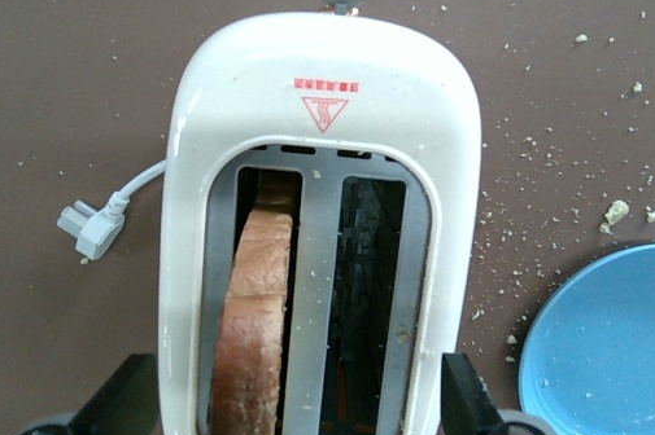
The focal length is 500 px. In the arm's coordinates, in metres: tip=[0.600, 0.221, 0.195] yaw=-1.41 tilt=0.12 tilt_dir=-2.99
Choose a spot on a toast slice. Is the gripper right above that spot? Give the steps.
Toast slice: pixel (252, 339)
Spot straight below the gripper: (306, 303)
Error right in the picture ≈ -0.012 m
Error up in the picture ≈ 0.022 m, ignoring height (the point only appears below the landing spot because of the viewpoint)
Picture right, in the arm's axes = (cos(yaw), sin(yaw)) = (cos(-1.41), sin(-1.41)) = (0.160, -0.987)
Picture up, in the arm's axes = (-sin(yaw), cos(yaw)) = (0.987, 0.160)
Move = error right · picture right + error up · picture up = -0.012 · (0.160, -0.987) + 0.022 · (0.987, 0.160) = (0.020, 0.015) m
New position = tip + move = (0.600, 0.221) + (0.020, 0.015) = (0.620, 0.236) m
Distance to move = √(0.020² + 0.015²) = 0.025 m
Lined up (within 0.02 m)? 0.025 ≥ 0.02, so no
